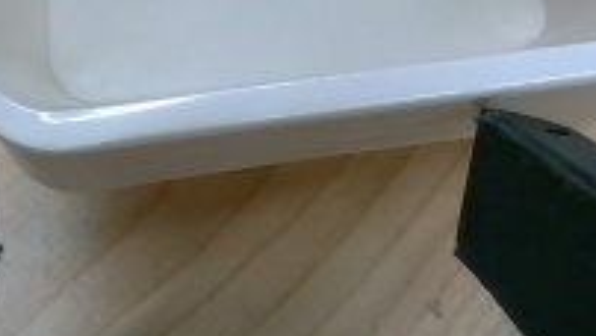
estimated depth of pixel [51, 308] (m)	0.126
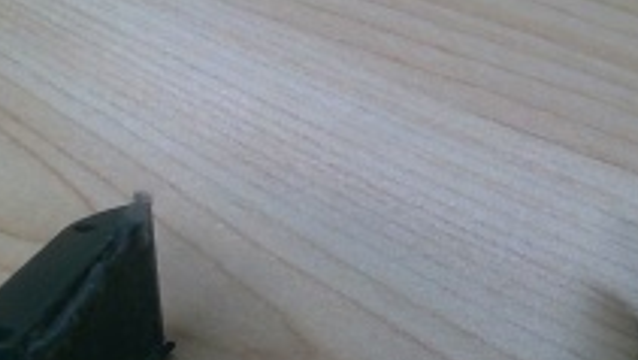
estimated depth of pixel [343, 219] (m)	0.127
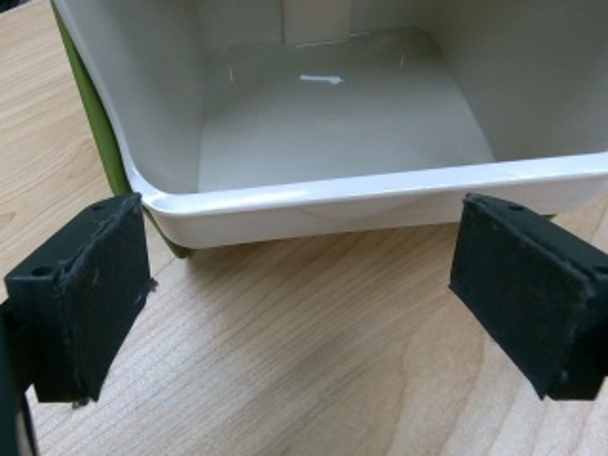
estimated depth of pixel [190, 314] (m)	0.152
